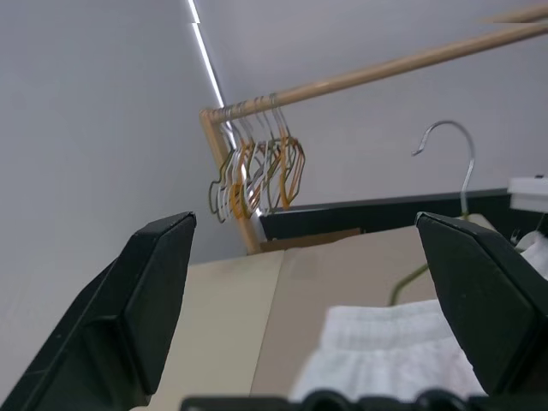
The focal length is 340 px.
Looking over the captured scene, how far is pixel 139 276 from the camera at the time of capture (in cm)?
6.8

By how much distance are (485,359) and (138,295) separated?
77 mm

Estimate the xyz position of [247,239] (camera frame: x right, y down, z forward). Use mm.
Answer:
(-58, 72, 802)

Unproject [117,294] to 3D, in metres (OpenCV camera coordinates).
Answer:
(-0.029, 0.017, 0.064)

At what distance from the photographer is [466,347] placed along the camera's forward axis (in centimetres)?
8.3

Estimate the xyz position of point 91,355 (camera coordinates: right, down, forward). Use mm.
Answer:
(-33, 27, 62)

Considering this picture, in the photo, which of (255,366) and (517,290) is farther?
(255,366)

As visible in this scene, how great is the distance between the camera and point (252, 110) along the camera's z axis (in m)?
0.680

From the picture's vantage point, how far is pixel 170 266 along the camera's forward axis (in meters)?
0.083

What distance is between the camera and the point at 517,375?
66 mm

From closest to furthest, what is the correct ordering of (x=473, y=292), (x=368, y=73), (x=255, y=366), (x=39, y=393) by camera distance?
1. (x=39, y=393)
2. (x=473, y=292)
3. (x=255, y=366)
4. (x=368, y=73)

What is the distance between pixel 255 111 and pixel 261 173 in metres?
0.125

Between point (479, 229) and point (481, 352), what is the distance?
1.13 inches

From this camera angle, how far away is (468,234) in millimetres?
80

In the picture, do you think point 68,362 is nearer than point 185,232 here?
Yes

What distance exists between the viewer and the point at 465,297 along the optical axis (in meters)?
0.082

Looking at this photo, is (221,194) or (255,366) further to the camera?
(221,194)

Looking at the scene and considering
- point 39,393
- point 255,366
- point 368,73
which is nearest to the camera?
point 39,393

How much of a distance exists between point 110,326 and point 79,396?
0.042 feet

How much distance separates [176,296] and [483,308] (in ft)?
0.242

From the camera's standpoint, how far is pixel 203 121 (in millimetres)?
729

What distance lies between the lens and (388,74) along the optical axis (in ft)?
2.003

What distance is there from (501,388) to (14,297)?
2.273ft
